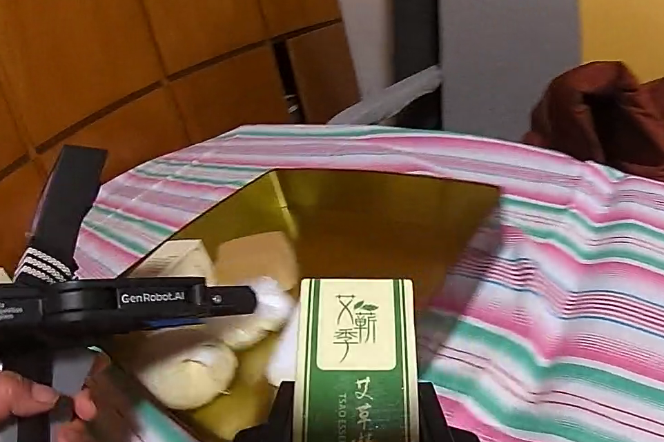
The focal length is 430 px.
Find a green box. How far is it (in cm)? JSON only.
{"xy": [354, 392], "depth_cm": 10.3}
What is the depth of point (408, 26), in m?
1.075
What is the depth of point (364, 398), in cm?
10.2
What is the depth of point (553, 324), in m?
0.277
